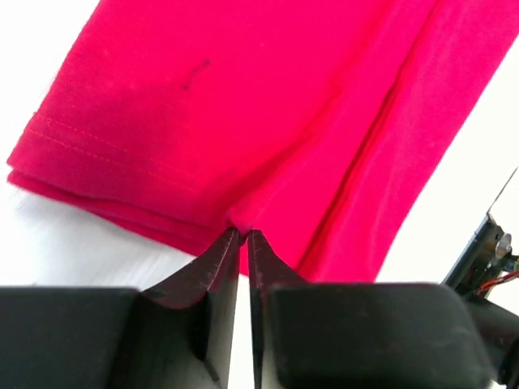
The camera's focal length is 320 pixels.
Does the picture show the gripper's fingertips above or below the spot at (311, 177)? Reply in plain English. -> In the picture, the gripper's fingertips are below the spot at (311, 177).
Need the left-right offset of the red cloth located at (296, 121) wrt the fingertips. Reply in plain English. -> 2.7 centimetres to the right, more or less.
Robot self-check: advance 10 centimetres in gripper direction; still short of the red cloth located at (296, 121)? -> no
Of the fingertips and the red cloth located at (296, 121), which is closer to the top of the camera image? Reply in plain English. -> The red cloth located at (296, 121) is closer to the top edge than the fingertips.
